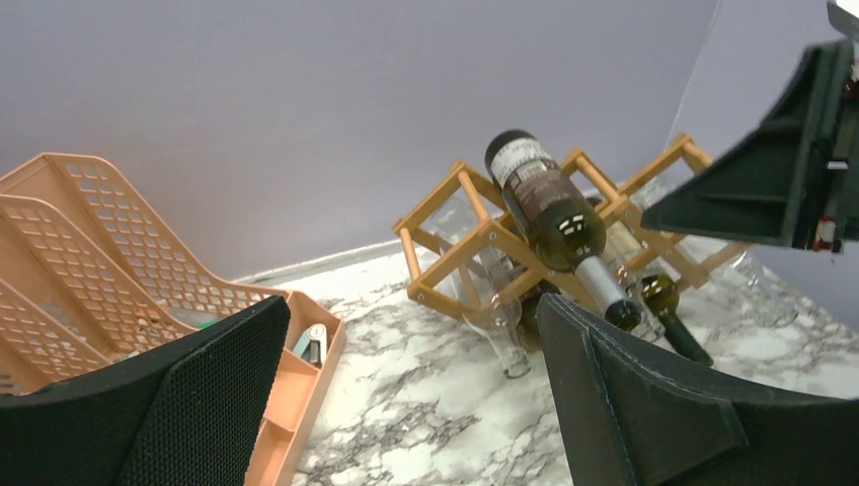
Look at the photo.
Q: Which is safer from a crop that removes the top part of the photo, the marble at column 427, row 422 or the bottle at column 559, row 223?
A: the marble
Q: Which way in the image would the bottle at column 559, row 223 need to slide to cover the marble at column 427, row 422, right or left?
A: left
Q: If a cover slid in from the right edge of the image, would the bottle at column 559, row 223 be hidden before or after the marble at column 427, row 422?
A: before
